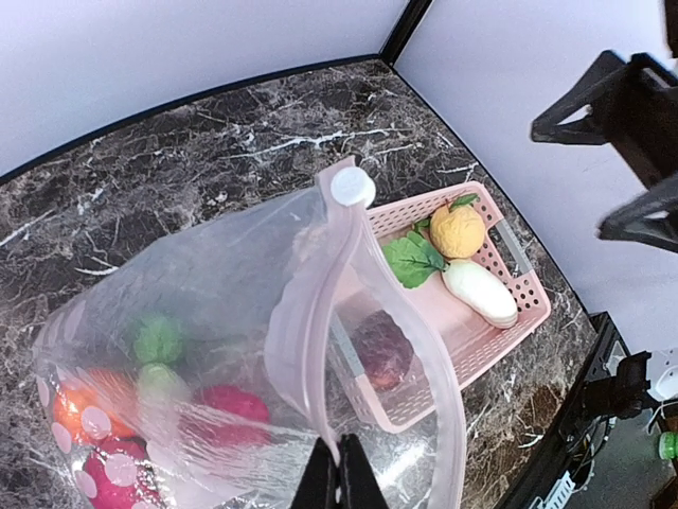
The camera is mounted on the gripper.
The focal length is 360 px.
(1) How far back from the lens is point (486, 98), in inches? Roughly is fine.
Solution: It's roughly 24 in from the lens.
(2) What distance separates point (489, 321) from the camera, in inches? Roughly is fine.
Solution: The camera is 18 in from point (489, 321).
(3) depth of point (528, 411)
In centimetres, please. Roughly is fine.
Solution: 44 cm or so.
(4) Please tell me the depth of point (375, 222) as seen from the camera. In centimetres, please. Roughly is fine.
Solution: Point (375, 222) sits about 41 cm away.
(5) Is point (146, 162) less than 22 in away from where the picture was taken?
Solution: yes
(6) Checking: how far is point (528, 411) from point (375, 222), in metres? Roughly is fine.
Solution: My estimate is 0.35 m.
